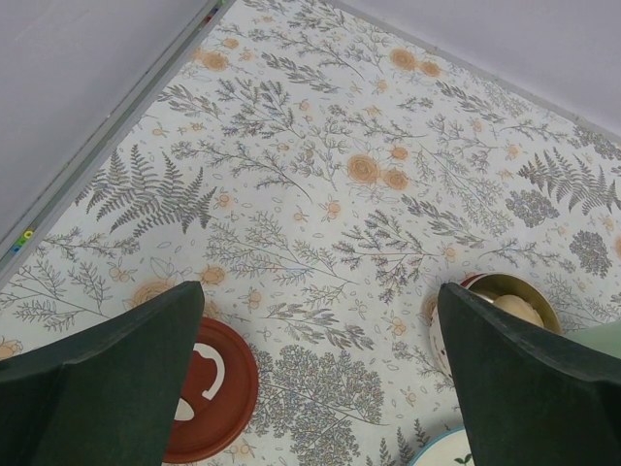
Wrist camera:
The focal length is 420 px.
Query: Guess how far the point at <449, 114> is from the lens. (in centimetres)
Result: 55.1
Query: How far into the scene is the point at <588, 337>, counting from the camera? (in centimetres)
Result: 36.9
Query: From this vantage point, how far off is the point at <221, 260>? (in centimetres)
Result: 40.7
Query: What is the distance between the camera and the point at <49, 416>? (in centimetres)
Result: 6.9
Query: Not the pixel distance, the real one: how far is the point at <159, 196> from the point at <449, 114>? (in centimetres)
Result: 38.1
